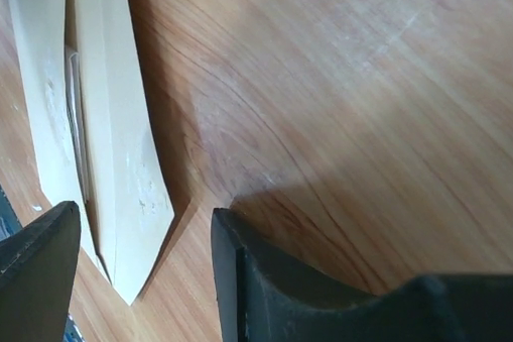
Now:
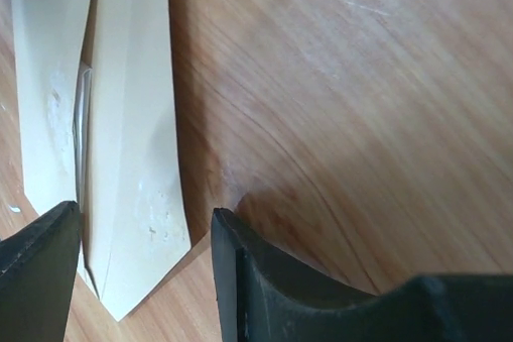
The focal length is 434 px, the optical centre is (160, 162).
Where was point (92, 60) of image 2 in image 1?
[76, 43]
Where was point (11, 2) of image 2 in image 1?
[8, 0]
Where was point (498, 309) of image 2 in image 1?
on the gripper
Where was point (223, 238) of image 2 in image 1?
on the gripper
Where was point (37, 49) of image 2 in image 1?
[33, 43]
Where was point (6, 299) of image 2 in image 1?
on the gripper
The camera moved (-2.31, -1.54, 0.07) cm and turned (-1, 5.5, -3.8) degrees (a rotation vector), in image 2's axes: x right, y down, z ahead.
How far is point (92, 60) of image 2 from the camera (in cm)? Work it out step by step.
Match in image 1: (76, 43)
Lens distortion: small
With the camera's turn undone = (76, 43) rotated by (1, -5.5, 3.8) degrees = (40, 25)
Disparity in x = 40 − 92 = -52 px
Pixels from centre = 40 − 160 = -120 px
Depth = (focal length × move right − pixels from centre × move ahead) / disparity = (434 × (-2.31) − (-120) × 0.07) / (-52) = (-1002.54 − (-8.4)) / (-52) = -994.14 / (-52) = 19.1 cm
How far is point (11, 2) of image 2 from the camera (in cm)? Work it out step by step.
Match in image 1: (8, 0)
Lens distortion: small
With the camera's turn undone = (8, 0) rotated by (1, -5.5, 3.8) degrees = (-30, -27)
Disparity in x = -30 − 11 = -41 px
Pixels from centre = -30 − 160 = -190 px
Depth = (focal length × move right − pixels from centre × move ahead) / disparity = (434 × (-2.31) − (-190) × 0.07) / (-41) = (-1002.54 − (-13.3)) / (-41) = -989.24 / (-41) = 24.1 cm
